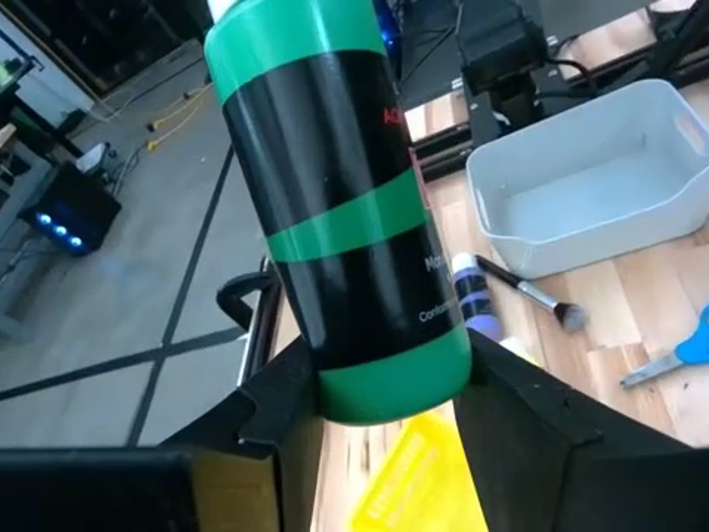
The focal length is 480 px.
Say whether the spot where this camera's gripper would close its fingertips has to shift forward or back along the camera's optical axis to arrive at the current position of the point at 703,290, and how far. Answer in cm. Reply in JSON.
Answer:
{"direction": "forward", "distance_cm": 28.5}

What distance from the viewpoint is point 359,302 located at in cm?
8.4

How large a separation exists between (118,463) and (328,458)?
47.7 cm

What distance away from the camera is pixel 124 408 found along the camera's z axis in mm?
2185

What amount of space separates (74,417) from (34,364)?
829 mm

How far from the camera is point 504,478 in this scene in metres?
0.08

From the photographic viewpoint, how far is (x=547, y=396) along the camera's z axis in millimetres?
73

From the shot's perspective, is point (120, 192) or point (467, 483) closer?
point (467, 483)

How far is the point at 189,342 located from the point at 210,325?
0.13 metres

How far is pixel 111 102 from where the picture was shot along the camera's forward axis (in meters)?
5.36

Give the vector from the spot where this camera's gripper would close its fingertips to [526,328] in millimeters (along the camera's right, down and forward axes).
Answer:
(155, 40, 345)

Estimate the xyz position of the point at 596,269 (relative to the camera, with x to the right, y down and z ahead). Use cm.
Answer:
(22.9, 0.4, 45.5)

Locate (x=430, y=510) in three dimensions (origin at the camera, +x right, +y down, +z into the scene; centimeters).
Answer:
(6.3, 20.4, 39.6)

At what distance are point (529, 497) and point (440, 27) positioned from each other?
269.9cm

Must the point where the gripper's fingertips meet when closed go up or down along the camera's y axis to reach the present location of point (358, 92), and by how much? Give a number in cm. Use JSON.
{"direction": "up", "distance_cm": 5.0}

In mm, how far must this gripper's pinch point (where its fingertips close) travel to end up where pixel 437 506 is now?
343

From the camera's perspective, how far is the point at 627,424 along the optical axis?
0.211ft

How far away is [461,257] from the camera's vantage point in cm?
53.2

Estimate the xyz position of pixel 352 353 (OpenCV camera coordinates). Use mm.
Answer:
(0, 16, 86)

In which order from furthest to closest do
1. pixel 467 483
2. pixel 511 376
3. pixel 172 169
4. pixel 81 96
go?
pixel 81 96
pixel 172 169
pixel 467 483
pixel 511 376

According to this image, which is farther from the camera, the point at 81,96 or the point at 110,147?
the point at 81,96

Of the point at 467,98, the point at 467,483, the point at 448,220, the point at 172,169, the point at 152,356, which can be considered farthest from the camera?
the point at 172,169

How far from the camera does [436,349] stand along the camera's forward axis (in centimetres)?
8.7

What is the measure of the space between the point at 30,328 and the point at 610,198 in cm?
379.5

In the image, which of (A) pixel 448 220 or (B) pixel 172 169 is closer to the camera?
(A) pixel 448 220

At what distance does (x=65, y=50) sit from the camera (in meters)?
4.93

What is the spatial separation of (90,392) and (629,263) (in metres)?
2.62
